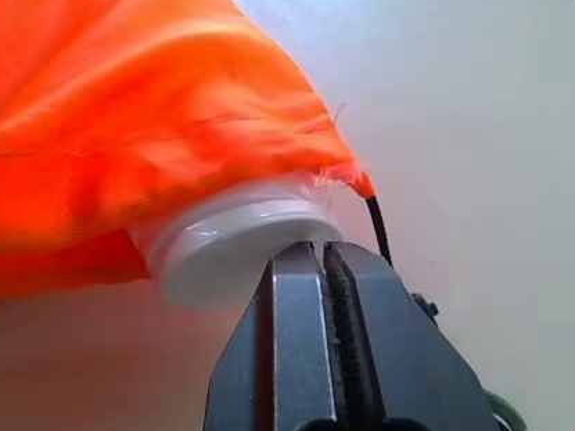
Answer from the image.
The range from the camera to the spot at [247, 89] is 11 centimetres.
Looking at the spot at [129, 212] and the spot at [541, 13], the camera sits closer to the spot at [129, 212].
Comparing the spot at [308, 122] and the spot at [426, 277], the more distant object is the spot at [426, 277].
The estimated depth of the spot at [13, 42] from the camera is 14 centimetres.
